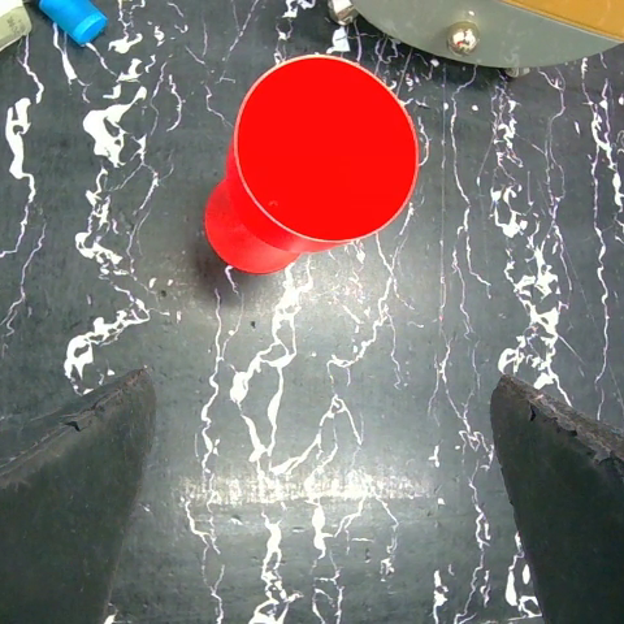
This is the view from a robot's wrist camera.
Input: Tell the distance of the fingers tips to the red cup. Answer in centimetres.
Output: 20.2 cm
